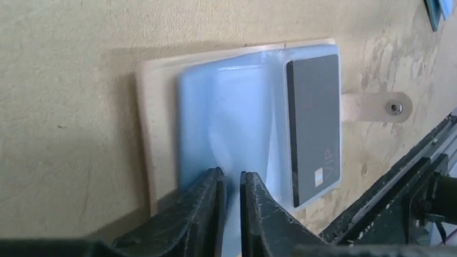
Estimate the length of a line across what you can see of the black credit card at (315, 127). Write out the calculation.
True span ~ 8.2 cm
Endpoints: (312, 59), (319, 191)
Apparent span = sqrt((319 - 312)**2 + (191 - 59)**2) = 132 px
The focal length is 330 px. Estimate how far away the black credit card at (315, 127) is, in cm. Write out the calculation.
Depth = focal length * true span / apparent span = 330 * 8.2 / 132 = 20.5 cm
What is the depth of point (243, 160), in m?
0.157
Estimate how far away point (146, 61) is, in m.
0.126
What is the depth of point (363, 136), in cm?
29.5
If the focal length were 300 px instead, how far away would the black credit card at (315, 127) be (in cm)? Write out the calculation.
Depth = focal length * true span / apparent span = 300 * 8.2 / 132 = 18.6 cm
